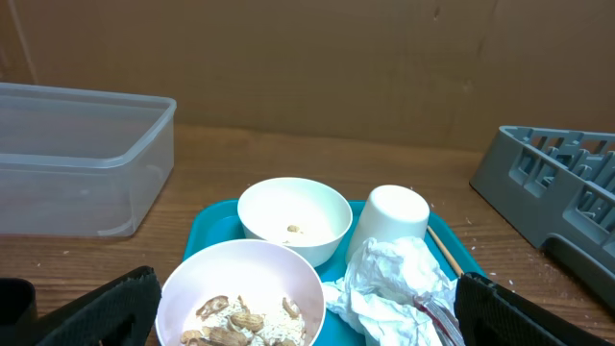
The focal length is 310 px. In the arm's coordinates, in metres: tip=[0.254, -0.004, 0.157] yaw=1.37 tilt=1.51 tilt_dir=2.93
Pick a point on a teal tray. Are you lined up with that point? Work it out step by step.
Teal tray: at (216, 226)
Going straight down, the gripper lands: below the picture
Error right in the picture ≈ -0.082 m
Error up in the picture ≈ 0.214 m
Picture right, in the arm's axes = (cos(yaw), sin(yaw)) = (cos(1.37), sin(1.37)) = (0.199, 0.980)
Picture up, in the arm's axes = (-sin(yaw), cos(yaw)) = (-0.980, 0.199)
Move = error right * picture right + error up * picture up = -0.082 * (0.199, 0.980) + 0.214 * (-0.980, 0.199) = (-0.226, -0.038) m
Goal = tip + move = (0.254, -0.004) + (-0.226, -0.038) = (0.028, -0.042) m
Distance to move = sqrt((-0.226)^2 + (-0.038)^2) = 0.229 m
Lined up (within 0.02 m)? 0.229 >= 0.02, so no
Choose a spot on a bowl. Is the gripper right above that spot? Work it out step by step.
Bowl: at (295, 212)
Going straight down, the gripper lands: below the picture
Error right in the picture ≈ 0.005 m
Error up in the picture ≈ 0.232 m
Picture right, in the arm's axes = (cos(yaw), sin(yaw)) = (cos(1.37), sin(1.37)) = (0.199, 0.980)
Picture up, in the arm's axes = (-sin(yaw), cos(yaw)) = (-0.980, 0.199)
Move = error right * picture right + error up * picture up = 0.005 * (0.199, 0.980) + 0.232 * (-0.980, 0.199) = (-0.226, 0.051) m
Goal = tip + move = (0.254, -0.004) + (-0.226, 0.051) = (0.028, 0.047) m
Distance to move = sqrt((-0.226)^2 + 0.051^2) = 0.232 m
Lined up (within 0.02 m)? 0.232 >= 0.02, so no
